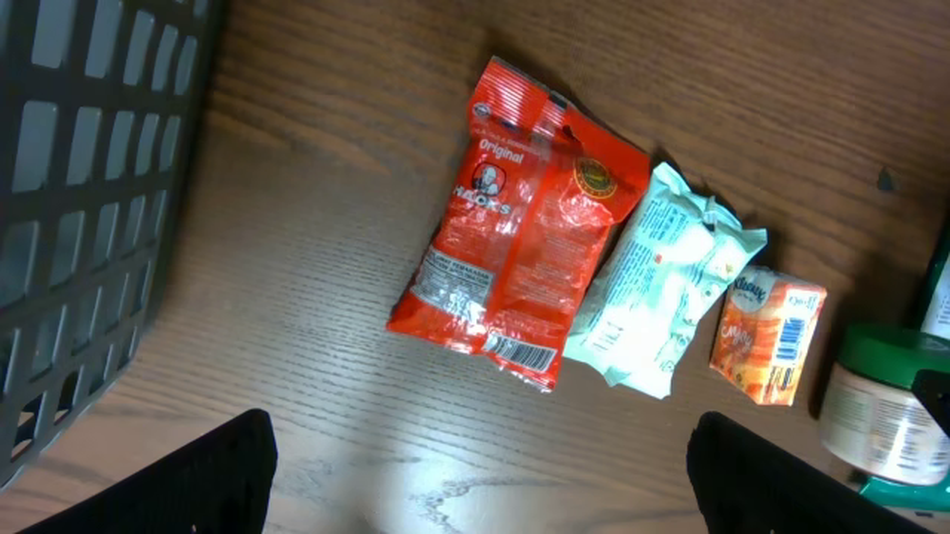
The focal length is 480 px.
Teleop check — nudging the hand 300 mm forward, would it still be short of the pale green packet at 685,252? Answer yes or no.
no
Tell me the gap between the fingertips and the red snack bag at 552,178. Give it in mm. No need to be exact.
Around 188 mm to the red snack bag at 552,178.
Determine the left-right offset of the pale green packet at 685,252 from the fingertips. Give it in mm. No need to be exact.
Approximately 122 mm right.
